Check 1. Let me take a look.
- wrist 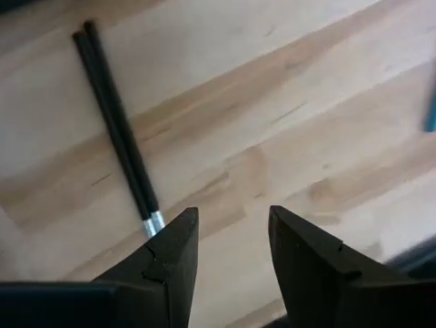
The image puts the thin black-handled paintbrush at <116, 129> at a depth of 15.7 cm.
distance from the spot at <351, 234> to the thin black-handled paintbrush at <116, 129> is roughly 18.3 cm
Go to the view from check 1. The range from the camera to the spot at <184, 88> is 16.1 cm.
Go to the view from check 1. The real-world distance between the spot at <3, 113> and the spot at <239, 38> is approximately 12.8 cm.
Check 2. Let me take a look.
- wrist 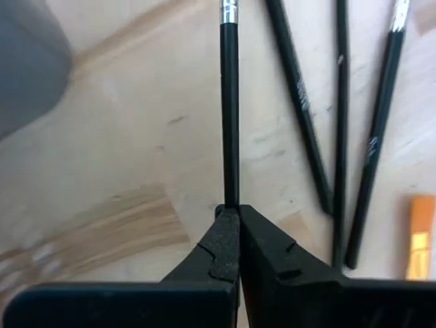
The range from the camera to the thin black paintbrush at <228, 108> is 9.9 cm.
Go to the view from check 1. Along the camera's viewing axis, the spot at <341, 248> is 7.3 cm out.
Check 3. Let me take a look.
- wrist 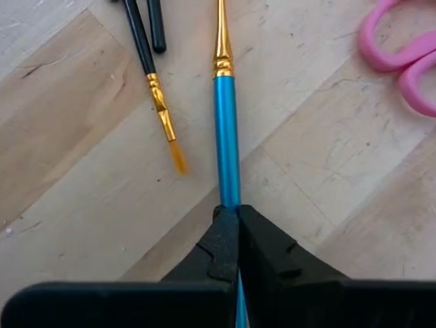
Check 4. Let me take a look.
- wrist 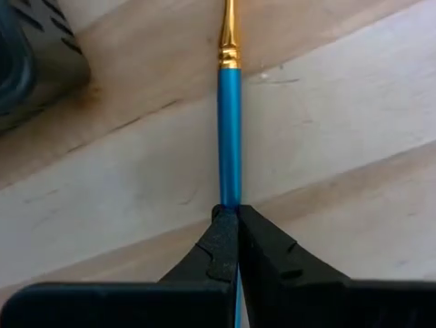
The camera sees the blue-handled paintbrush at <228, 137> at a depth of 10.0 cm.
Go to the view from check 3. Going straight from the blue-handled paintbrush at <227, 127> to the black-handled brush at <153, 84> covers 3.2 cm.
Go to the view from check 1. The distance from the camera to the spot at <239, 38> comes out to 15.9 cm.
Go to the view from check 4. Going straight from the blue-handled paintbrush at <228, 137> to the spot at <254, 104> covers 1.5 cm.
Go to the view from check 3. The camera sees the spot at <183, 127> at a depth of 11.0 cm.
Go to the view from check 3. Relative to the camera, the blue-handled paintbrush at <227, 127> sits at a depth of 10.6 cm.
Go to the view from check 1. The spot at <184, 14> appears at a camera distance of 14.9 cm.
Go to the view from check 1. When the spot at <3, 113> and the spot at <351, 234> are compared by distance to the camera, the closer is the spot at <3, 113>.
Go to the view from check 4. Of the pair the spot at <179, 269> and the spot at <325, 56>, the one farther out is the spot at <325, 56>.
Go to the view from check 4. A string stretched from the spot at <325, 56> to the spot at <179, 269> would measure 7.8 cm.
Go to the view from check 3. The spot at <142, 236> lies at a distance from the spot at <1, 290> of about 5.4 cm.
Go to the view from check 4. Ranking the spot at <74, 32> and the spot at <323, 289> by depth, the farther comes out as the spot at <74, 32>.
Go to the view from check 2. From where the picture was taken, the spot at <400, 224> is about 13.1 cm away.
